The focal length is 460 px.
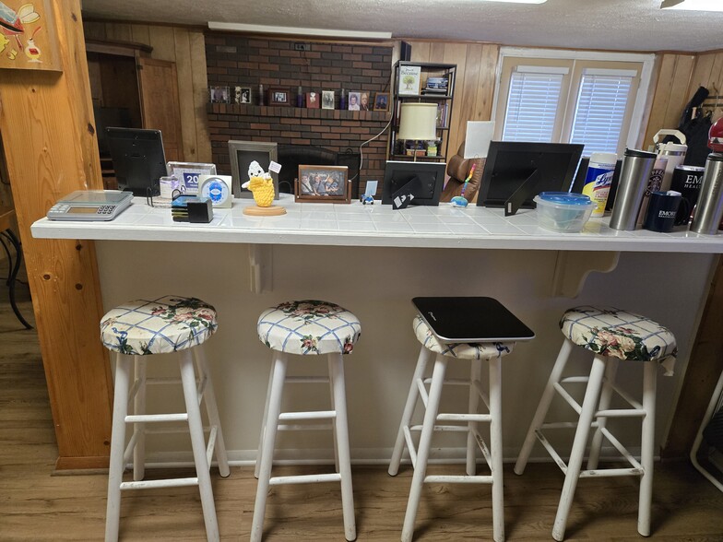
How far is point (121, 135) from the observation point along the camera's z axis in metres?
1.43

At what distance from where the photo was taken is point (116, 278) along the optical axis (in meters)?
1.55

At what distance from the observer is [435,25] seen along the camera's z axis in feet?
14.2

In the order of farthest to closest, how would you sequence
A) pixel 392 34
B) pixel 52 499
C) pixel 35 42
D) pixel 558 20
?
pixel 392 34, pixel 558 20, pixel 52 499, pixel 35 42

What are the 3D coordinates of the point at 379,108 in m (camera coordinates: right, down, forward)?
(0.19, -1.75, 4.98)

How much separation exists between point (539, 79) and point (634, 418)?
15.3 feet

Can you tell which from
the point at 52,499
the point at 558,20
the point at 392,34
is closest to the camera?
the point at 52,499

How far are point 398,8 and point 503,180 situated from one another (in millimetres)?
2725

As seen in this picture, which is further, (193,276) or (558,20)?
(558,20)

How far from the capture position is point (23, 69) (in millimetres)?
1300

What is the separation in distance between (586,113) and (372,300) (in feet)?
16.9

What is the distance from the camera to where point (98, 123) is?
429 cm

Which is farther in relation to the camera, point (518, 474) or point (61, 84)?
point (518, 474)

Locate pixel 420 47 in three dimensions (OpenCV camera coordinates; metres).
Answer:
(0.65, -2.50, 5.17)

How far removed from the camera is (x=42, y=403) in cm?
215

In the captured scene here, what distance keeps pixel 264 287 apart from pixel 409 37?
4.44 metres

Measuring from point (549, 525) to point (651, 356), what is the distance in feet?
2.29

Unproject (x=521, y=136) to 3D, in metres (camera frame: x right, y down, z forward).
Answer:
(1.96, -1.65, 5.68)

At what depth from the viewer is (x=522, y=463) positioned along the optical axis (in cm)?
175

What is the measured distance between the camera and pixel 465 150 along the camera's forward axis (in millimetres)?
1771

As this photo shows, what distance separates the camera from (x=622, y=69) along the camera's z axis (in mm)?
5445

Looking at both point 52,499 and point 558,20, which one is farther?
point 558,20

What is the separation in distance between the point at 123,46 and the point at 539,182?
4.28 metres
